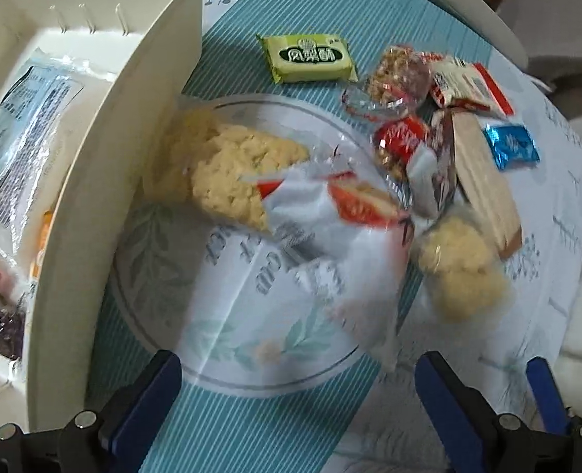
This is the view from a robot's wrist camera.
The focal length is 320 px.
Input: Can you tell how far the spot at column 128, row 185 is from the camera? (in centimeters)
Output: 16.8cm or so.
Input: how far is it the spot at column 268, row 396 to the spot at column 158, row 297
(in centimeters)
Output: I get 9.7cm.
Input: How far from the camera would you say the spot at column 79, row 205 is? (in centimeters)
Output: 11.6cm.
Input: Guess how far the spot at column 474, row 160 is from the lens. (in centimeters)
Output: Close to 21.5cm.
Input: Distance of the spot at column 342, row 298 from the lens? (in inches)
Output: It's roughly 5.9in from the lens.
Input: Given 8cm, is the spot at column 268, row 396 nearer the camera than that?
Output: no
